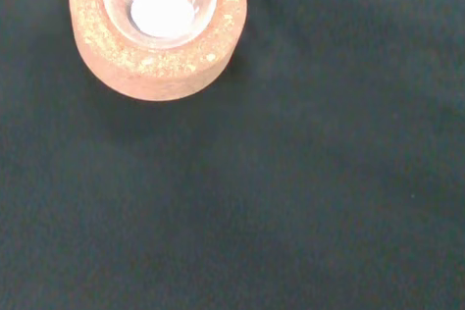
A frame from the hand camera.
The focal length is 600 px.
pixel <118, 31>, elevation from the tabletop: 3.1 cm
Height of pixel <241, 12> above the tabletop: 2.8 cm
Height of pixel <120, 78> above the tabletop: 1.8 cm
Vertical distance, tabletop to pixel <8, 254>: 0.0 cm
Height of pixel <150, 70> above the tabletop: 2.8 cm
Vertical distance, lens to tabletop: 26.2 cm
